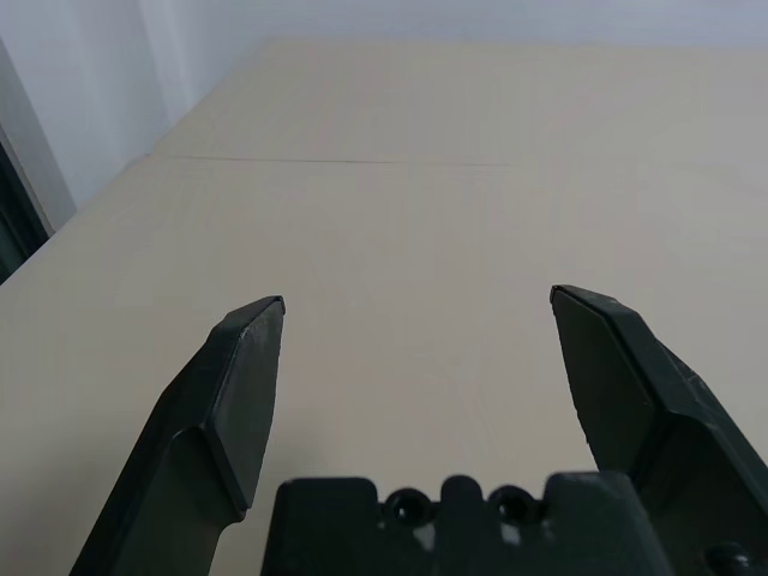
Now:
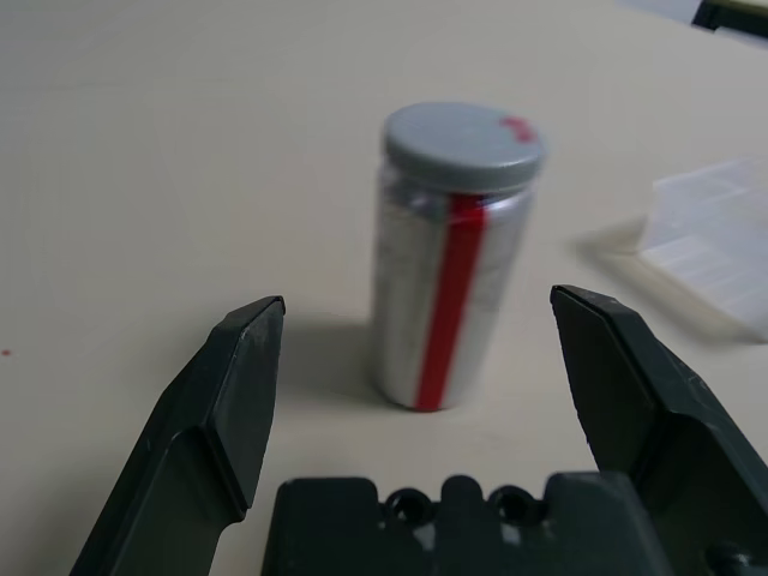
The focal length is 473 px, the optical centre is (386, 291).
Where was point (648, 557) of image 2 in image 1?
on the gripper
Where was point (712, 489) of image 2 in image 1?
on the gripper
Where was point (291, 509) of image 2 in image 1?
on the gripper
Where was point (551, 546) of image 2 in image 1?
on the gripper
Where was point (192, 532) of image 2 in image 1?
on the gripper
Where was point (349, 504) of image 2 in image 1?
on the gripper
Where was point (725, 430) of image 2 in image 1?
on the gripper
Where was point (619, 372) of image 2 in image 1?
on the gripper
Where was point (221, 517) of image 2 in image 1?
on the gripper
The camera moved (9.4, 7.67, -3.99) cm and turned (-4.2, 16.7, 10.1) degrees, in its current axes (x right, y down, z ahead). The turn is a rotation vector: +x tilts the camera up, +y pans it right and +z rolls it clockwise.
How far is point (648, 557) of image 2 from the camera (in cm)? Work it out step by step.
Same point in image 1: it moves with the camera, so can't triangulate
Estimated depth ≈ 5.4 cm
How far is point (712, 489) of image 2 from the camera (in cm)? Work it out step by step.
Same point in image 1: it moves with the camera, so can't triangulate
Estimated depth ≈ 7.2 cm
